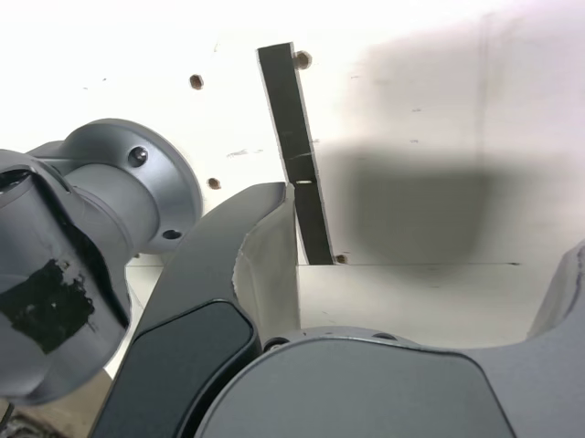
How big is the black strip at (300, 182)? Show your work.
Real size ≈ 14.7 cm
Edges: (274, 46), (316, 264)
Size in pixels = √((316 - 274)² + (264 - 46)²) = 222 px
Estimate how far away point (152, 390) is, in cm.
6.0
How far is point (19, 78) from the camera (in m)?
0.230
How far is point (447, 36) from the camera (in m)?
0.168
